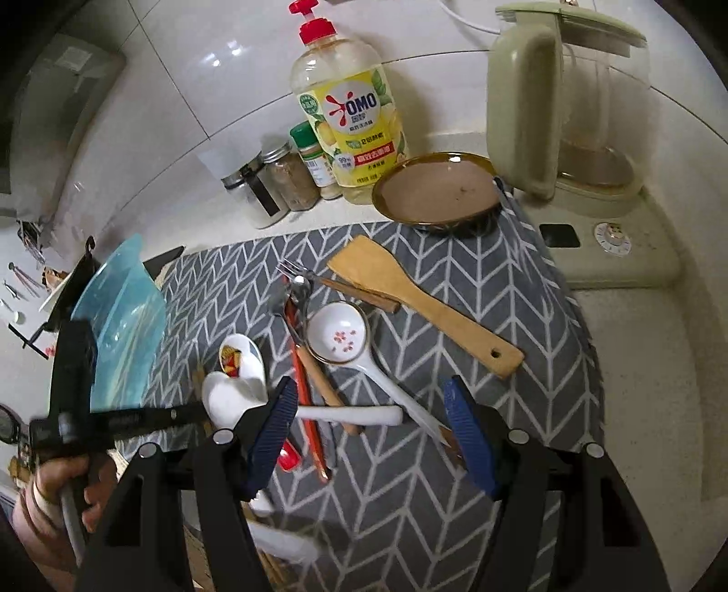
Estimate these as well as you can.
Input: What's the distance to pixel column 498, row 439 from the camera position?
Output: About 7.4 cm from the camera.
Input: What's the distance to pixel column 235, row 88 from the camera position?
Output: About 27.0 cm from the camera.
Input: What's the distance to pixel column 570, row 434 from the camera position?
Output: About 13.3 cm from the camera.
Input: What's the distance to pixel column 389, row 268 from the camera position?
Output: About 25.0 cm from the camera.
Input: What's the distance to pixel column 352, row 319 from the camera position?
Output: About 22.2 cm from the camera.
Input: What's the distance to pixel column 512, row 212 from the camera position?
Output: About 17.5 cm from the camera.
